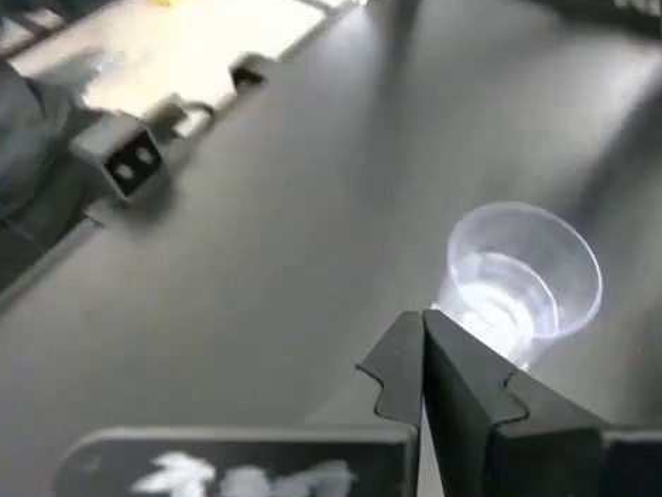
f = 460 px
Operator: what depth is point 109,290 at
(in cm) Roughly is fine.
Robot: 33
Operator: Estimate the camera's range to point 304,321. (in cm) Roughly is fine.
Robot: 30
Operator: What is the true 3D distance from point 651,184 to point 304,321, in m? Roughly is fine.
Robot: 0.30
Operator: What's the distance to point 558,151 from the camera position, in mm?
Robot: 368
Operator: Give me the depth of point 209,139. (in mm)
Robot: 402
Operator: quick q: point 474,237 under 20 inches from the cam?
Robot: yep
